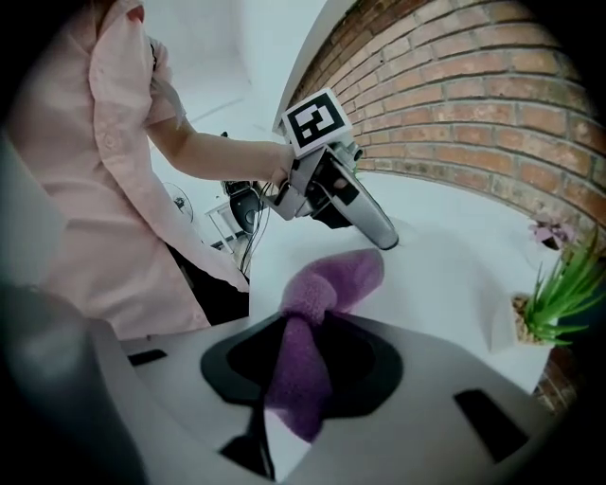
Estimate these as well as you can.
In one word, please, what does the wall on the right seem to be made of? Brick
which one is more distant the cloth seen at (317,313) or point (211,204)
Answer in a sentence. When the cloth seen at (317,313) and point (211,204) are compared by camera distance, the farther is point (211,204).
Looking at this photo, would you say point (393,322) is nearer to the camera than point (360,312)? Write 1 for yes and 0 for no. 1
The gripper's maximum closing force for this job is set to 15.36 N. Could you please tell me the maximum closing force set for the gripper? 15.36 N
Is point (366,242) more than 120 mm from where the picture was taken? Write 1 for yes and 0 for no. 1
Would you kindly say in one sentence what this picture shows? It shows a wide-angle view from a gripper holding a soft purple item over a white table, with a person using a second gripper-like device nearby.
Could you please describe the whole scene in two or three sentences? A purple, fuzzy cloth-like item is held in the dark jaws of a gripper in the foreground, above a white surface. A person in a pale pink shirt stands on the left, with a hand at another gripper-like device that has a black-and-white marker on it. A curved-looking brick wall and potted plants appear on the right.
